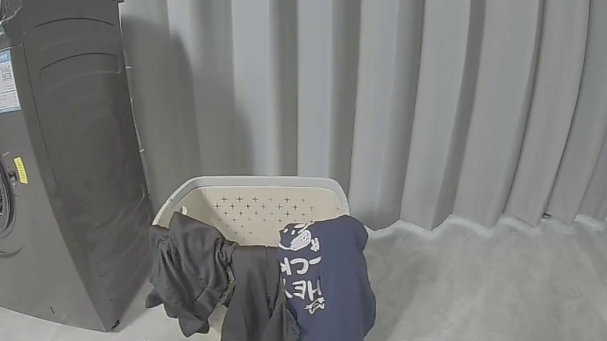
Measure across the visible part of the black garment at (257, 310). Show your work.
Physical size ≈ 11.8 cm
Edge pixels: (228, 309), (291, 313)
Size in the image = √((291 - 228)² + (313 - 309)²) = 63 px
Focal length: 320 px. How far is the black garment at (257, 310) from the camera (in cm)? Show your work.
Distance = focal length · physical size / size in the image = 320 · 11.8 / 63 = 59.9 cm
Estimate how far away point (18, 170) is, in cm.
52.2
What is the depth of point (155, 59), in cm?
94.5
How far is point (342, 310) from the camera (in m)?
0.551
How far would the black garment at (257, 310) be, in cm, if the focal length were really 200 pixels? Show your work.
Distance = focal length · physical size / size in the image = 200 · 11.8 / 63 = 37.5 cm
